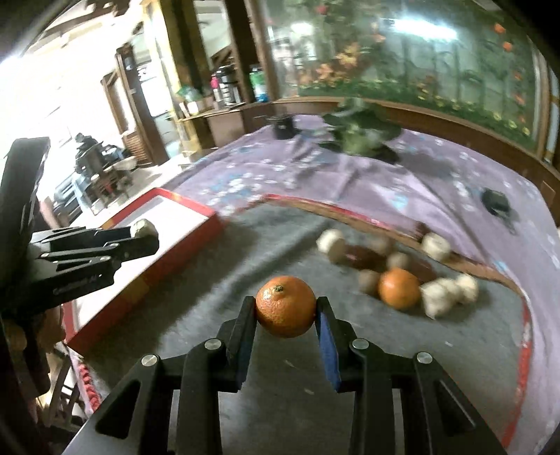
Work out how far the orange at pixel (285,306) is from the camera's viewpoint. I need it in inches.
Roughly 4.0 in from the viewpoint.

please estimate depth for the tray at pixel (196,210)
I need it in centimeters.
The camera is 30.3 cm from the tray at pixel (196,210).

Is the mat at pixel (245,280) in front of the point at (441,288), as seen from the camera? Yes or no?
no

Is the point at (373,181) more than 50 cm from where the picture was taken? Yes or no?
no

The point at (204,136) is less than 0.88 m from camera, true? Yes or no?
no

